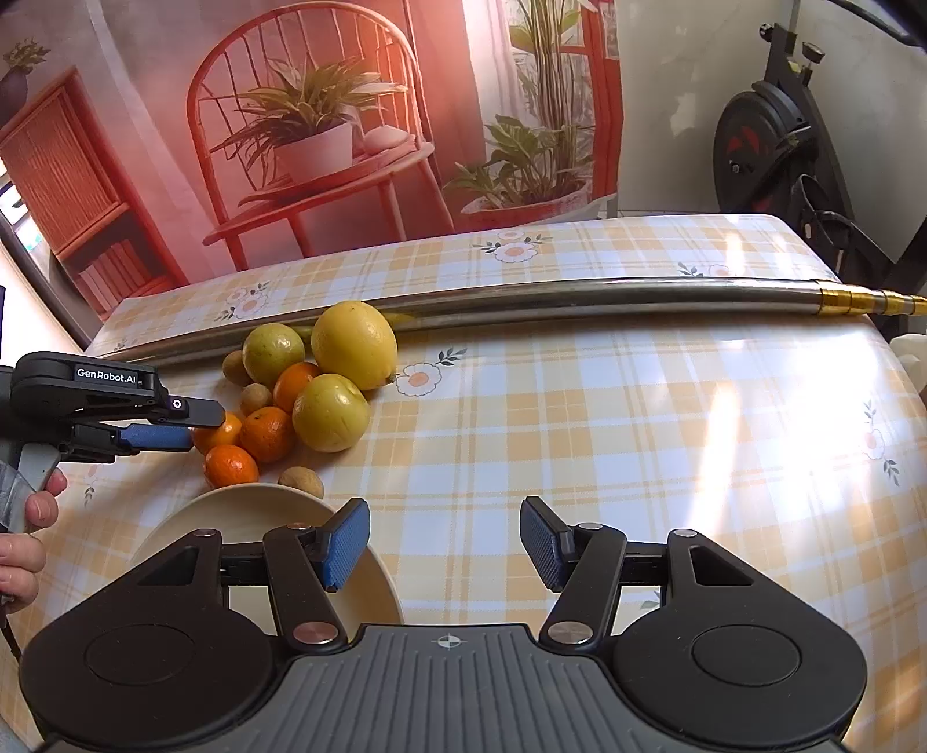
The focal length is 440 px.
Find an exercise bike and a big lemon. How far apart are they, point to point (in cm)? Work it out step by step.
Exercise bike: at (777, 163), depth: about 63.9 cm
Big lemon: at (352, 338), depth: about 26.2 cm
Offset across the image: about 95.4 cm
Depth offset = 63.9 - 26.2 = 37.7 cm
Total distance = sqrt(offset across the image^2 + depth offset^2) = sqrt(95.4^2 + 37.7^2) = 102.6 cm
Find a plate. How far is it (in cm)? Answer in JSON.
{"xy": [246, 511], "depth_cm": 23.1}
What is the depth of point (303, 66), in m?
0.514
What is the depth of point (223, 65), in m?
0.453
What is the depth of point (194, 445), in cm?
29.7
